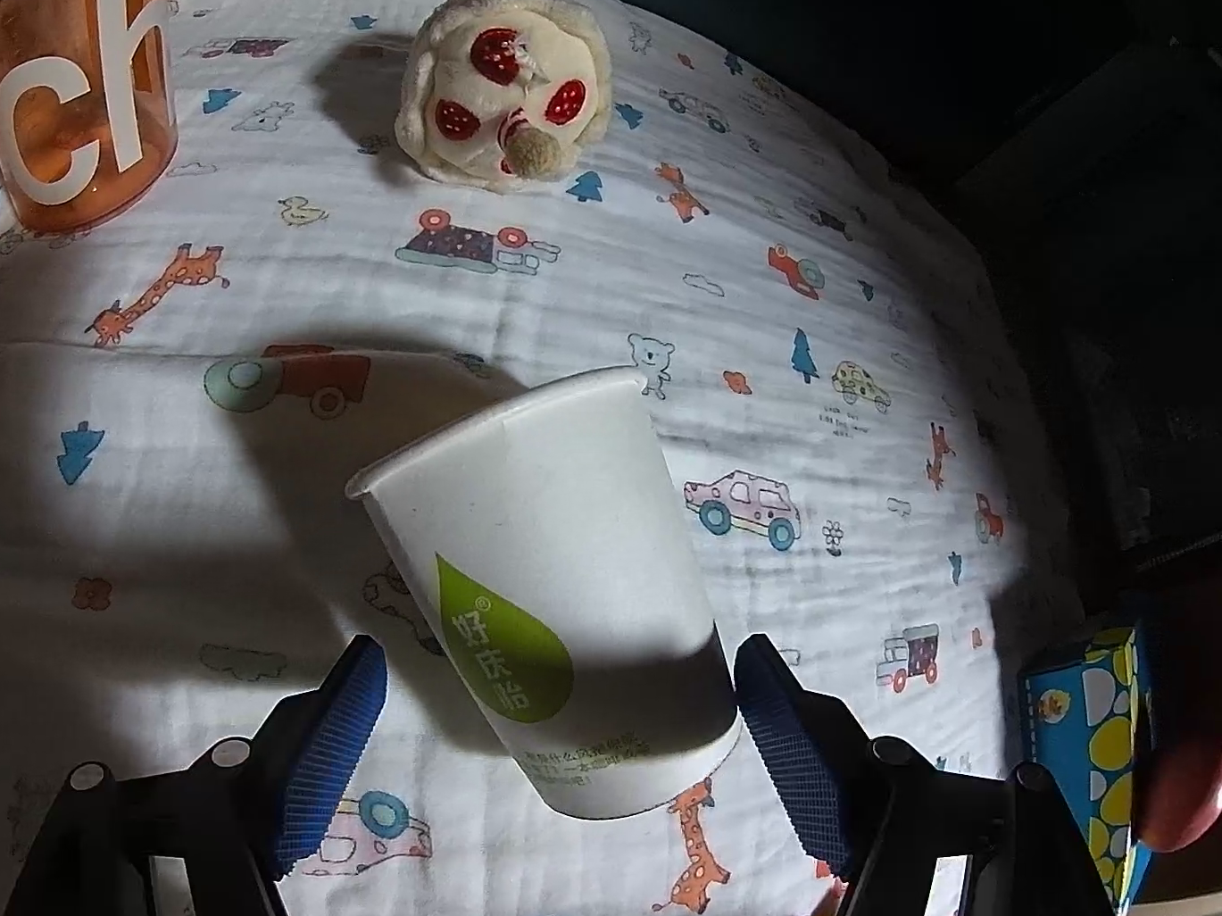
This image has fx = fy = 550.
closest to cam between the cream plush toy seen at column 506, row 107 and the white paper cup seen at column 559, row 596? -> white paper cup
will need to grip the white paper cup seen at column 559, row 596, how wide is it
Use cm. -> 5.0
